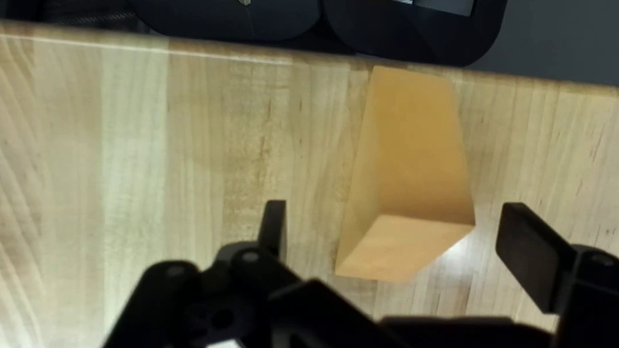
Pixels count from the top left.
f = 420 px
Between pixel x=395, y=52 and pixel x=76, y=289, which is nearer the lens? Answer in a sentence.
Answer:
The closer one is pixel x=76, y=289.
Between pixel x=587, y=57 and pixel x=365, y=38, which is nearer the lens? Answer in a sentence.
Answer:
The closer one is pixel x=365, y=38.
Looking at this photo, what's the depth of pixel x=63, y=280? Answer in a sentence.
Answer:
The depth is 7.9 inches.
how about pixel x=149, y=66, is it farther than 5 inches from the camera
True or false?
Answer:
true
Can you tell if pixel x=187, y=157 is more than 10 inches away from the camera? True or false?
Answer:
false
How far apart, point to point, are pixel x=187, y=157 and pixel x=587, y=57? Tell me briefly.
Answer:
About 52.5 inches, straight-line.
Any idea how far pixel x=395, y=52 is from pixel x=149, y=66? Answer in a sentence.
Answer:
It's about 20.2 inches.
